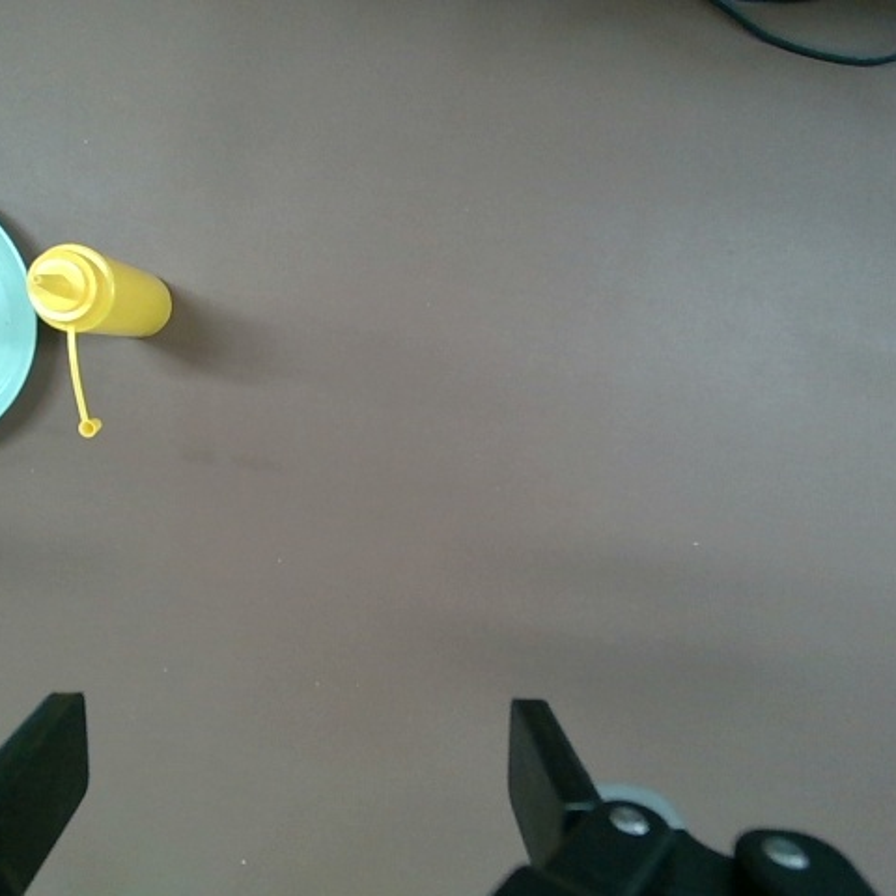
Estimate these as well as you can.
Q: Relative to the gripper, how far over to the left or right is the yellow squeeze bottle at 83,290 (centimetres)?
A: 13.0 centimeters left
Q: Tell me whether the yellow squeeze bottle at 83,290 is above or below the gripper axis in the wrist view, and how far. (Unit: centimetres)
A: 11.9 centimeters up
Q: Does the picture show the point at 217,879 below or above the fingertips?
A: below
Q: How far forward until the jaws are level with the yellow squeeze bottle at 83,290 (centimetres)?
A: 23.4 centimeters
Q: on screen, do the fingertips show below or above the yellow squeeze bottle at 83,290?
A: below
